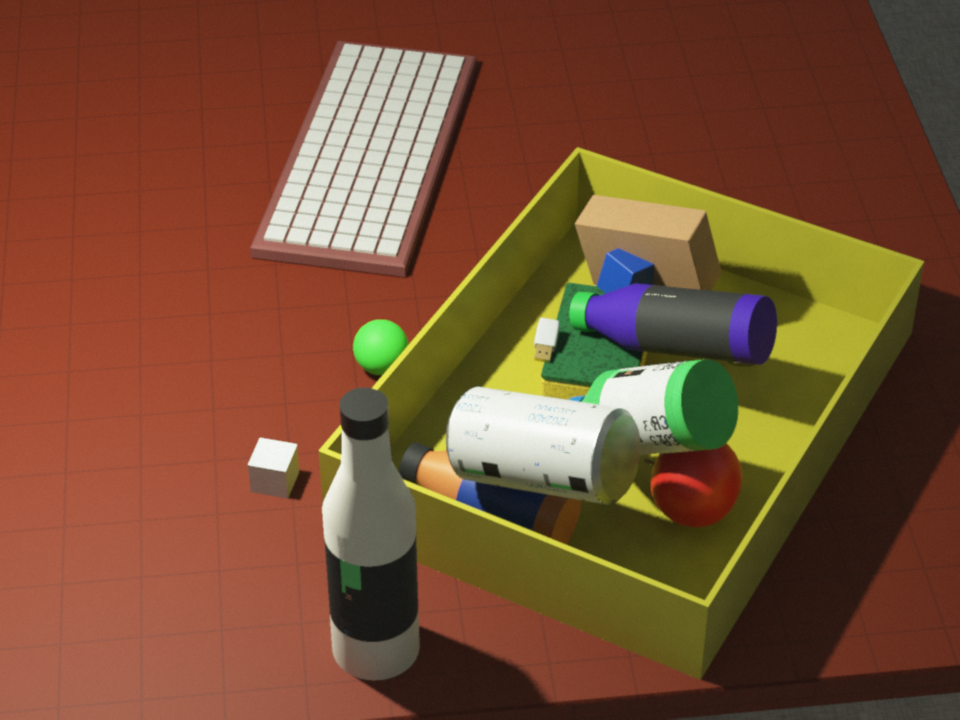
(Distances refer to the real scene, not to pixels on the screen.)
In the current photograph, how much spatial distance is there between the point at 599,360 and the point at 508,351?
0.088 m

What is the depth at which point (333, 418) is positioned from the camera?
1.696 metres

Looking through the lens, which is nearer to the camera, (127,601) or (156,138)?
(127,601)

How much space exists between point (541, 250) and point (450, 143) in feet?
0.602

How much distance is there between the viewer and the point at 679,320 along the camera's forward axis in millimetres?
1639

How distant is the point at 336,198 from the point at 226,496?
13.22 inches

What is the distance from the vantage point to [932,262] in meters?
1.830

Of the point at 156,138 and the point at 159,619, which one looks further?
the point at 156,138

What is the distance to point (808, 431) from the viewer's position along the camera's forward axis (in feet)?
5.515

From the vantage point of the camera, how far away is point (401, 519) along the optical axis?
1.420 m

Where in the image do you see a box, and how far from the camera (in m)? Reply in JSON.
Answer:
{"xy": [651, 240], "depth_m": 1.703}

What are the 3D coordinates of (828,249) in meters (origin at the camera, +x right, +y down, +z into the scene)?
(0.274, -0.087, 1.750)

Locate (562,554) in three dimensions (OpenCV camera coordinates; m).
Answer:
(0.056, 0.131, 1.500)

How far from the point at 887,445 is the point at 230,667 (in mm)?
522

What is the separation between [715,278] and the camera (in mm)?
1736

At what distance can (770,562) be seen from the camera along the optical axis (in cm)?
158.3

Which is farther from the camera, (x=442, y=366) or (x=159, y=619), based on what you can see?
(x=442, y=366)

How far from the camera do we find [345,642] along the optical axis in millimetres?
1492
